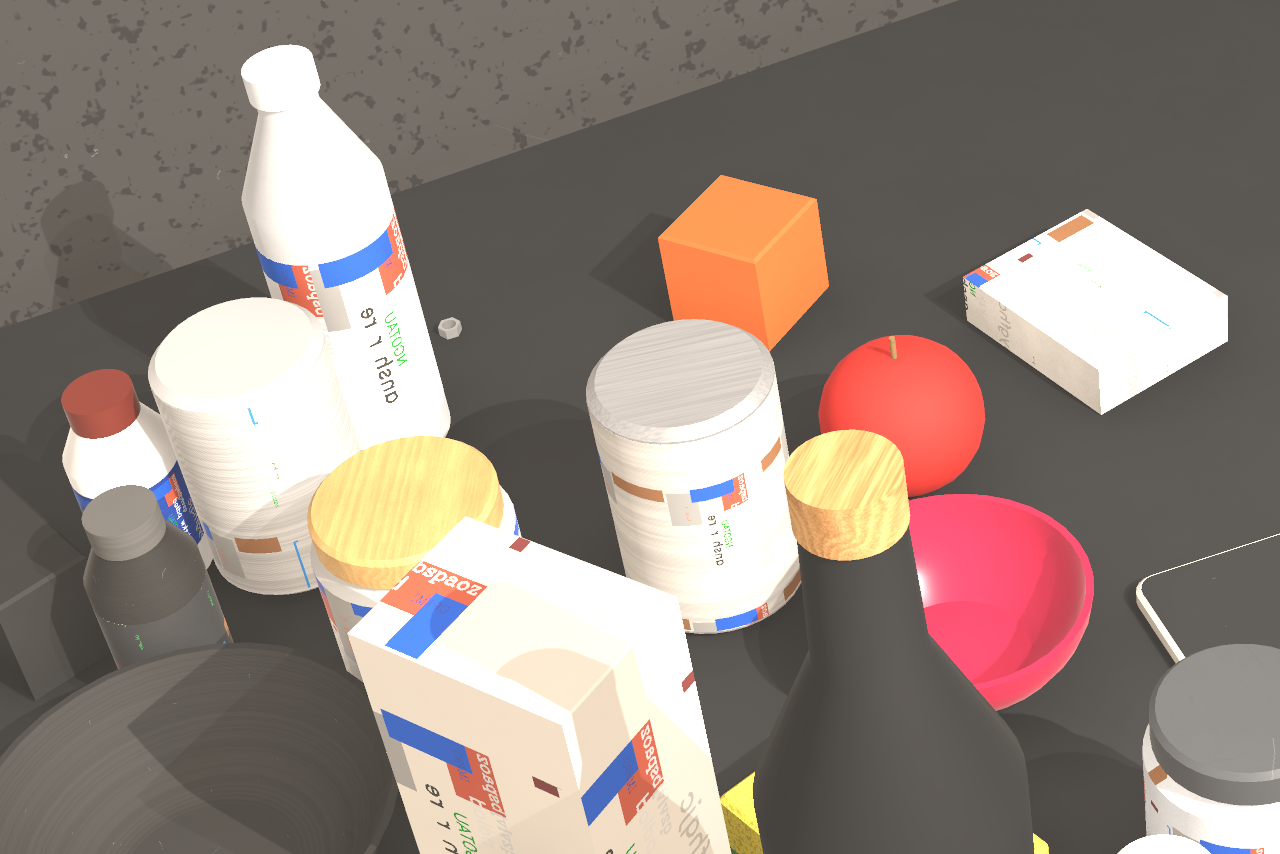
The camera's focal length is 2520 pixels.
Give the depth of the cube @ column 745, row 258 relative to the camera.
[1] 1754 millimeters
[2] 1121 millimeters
2
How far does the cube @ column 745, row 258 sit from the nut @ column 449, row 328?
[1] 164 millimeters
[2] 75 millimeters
1
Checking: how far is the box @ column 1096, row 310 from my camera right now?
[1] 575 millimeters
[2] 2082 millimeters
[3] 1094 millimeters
3
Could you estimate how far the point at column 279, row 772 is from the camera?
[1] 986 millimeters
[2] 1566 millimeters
1
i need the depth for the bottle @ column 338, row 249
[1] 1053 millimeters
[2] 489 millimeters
1
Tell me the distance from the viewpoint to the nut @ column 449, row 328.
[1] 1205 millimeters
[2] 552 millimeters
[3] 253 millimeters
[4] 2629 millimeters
1
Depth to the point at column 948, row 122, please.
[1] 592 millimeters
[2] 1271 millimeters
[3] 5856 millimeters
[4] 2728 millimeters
2
